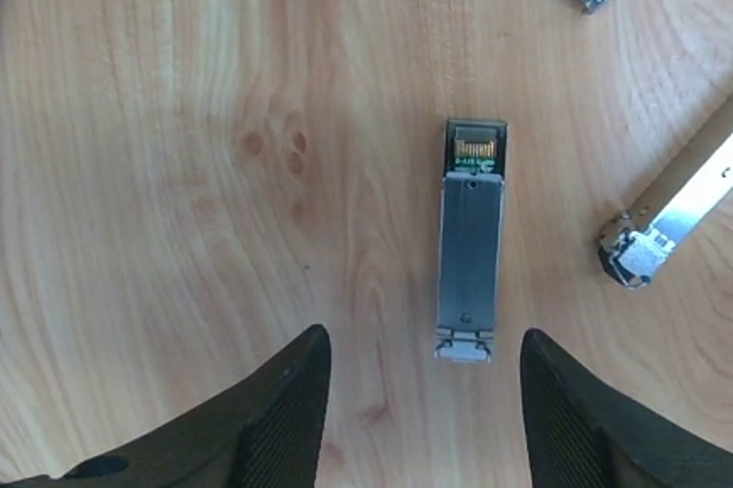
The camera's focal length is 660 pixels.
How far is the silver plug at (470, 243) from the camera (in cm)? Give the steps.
Real size ≈ 5.6 cm
Edges: (466, 360), (476, 121)
Apparent size = √((476 − 466)² + (360 − 121)²) = 239 px
Distance = focal length × real size ÷ apparent size = 660 × 5.6 ÷ 239 = 15.5 cm
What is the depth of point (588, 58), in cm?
13.7
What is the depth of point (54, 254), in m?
0.169
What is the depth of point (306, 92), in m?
0.146
